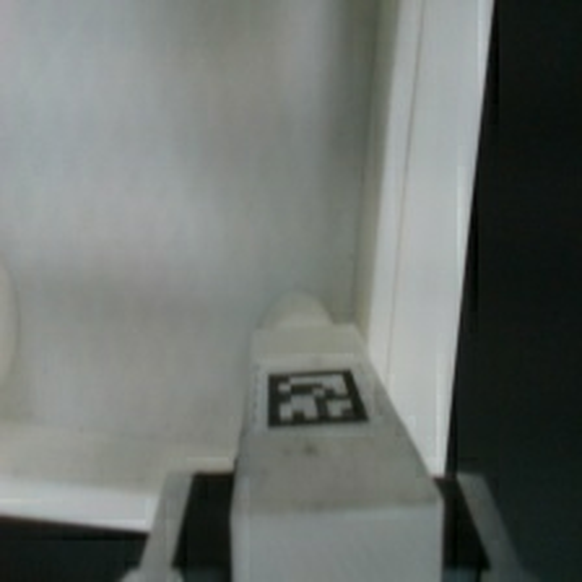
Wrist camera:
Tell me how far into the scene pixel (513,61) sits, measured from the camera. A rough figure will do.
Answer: 15cm
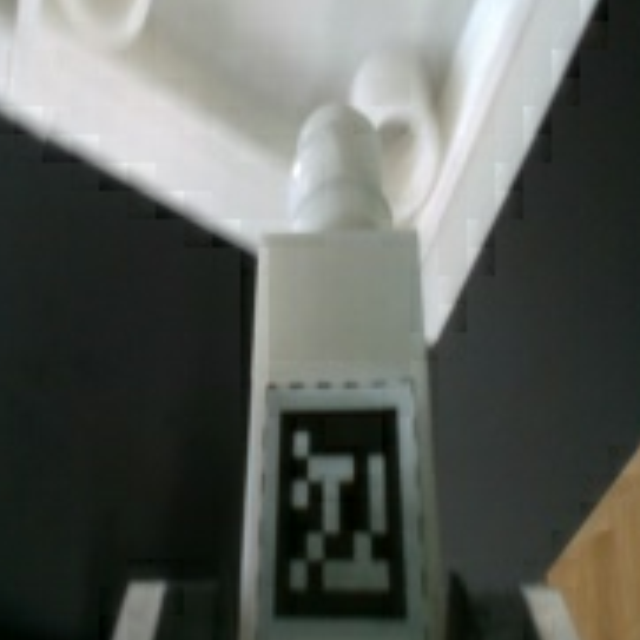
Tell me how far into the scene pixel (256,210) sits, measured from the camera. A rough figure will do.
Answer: 23cm
